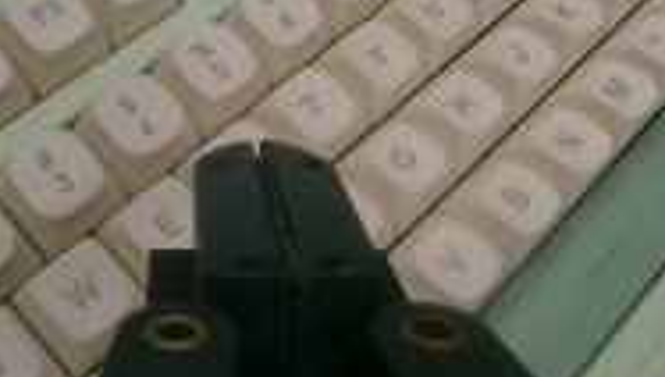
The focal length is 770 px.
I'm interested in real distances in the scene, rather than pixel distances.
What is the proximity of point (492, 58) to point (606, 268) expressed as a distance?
0.047 metres

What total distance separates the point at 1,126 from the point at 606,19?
0.132 metres

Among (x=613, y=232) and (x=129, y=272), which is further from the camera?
(x=613, y=232)

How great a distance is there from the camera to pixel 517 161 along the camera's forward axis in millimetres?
158

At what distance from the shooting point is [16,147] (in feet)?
0.437

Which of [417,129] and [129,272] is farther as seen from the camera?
[417,129]

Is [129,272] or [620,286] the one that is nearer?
[129,272]

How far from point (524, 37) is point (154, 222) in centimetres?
9.0

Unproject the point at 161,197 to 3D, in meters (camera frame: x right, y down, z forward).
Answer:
(-0.030, 0.002, 0.133)

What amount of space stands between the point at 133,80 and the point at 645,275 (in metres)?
0.100

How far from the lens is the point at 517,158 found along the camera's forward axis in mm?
158

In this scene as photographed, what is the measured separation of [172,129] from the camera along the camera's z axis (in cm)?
13.7

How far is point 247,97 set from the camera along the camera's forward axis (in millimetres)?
148

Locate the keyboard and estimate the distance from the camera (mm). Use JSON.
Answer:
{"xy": [488, 5], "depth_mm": 176}

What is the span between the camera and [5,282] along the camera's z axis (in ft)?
0.393

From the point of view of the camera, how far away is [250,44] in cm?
15.3

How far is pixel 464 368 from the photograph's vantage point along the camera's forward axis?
7.0 cm

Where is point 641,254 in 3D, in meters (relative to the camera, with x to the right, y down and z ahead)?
(0.055, 0.012, 0.155)
